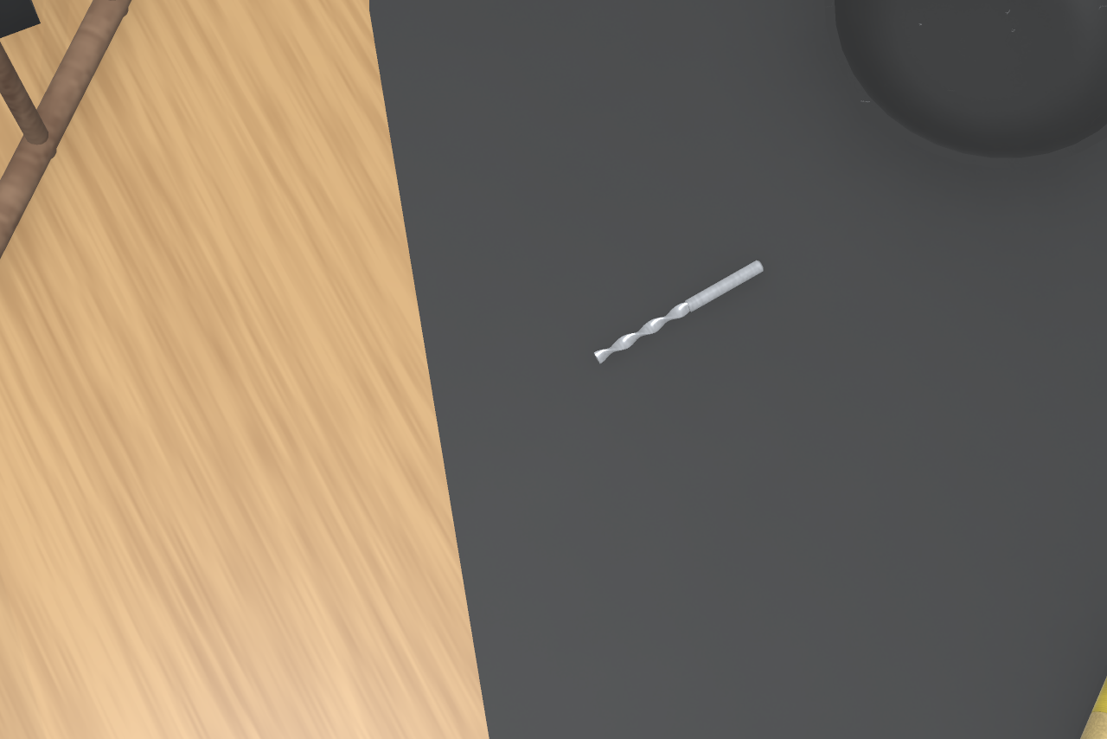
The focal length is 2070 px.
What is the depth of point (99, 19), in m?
0.626
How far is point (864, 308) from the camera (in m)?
0.610
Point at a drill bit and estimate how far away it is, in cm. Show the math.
Location: (684, 308)
Opposite edges: (597, 358), (761, 264)
Apparent size = sqrt((761 - 597)**2 + (358 - 264)**2) = 189 px
Physical size ~ 5.6 cm
Depth = focal length * physical size / apparent size = 2070 * 5.6 / 189 = 61.3 cm
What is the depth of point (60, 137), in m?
0.619
